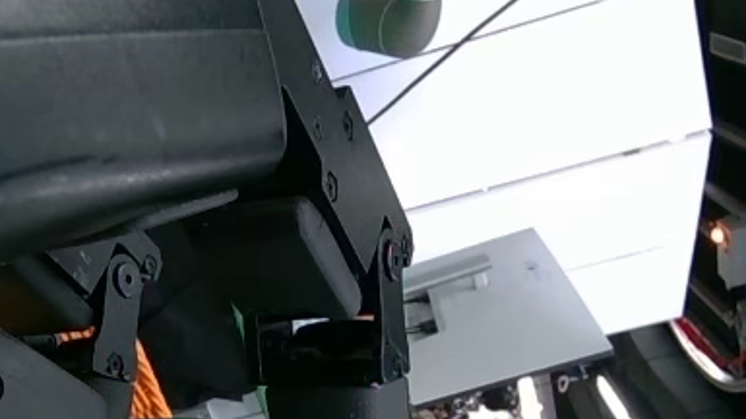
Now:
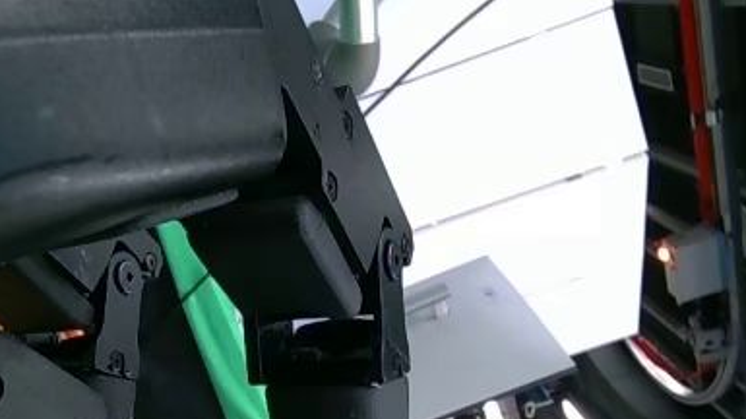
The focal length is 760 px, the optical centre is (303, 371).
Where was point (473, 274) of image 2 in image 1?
[517, 246]
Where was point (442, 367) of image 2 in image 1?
[476, 341]
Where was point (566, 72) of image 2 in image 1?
[634, 41]
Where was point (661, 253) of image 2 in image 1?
[715, 234]
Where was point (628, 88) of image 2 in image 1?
[698, 59]
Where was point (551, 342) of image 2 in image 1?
[589, 322]
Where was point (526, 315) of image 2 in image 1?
[567, 292]
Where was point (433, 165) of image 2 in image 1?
[485, 130]
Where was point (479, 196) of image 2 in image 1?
[531, 165]
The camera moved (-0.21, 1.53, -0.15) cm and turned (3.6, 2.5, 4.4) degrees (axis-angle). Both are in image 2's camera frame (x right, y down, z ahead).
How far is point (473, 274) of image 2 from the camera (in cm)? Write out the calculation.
In image 1: (517, 246)
Lens distortion: small
Corrected for the turn = (517, 246) rotated by (-3.6, -2.5, -4.4) degrees = (472, 281)
Disparity in y = 281 - 274 = 7 px, too small to triangulate
Estimated depth ≈ 161.8 cm
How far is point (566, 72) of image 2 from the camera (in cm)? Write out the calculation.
In image 1: (634, 41)
Lens distortion: small
Corrected for the turn = (634, 41) rotated by (-3.6, -2.5, -4.4) degrees = (564, 79)
Disparity in y = 79 - 72 = 7 px, too small to triangulate
Estimated depth ≈ 186.6 cm
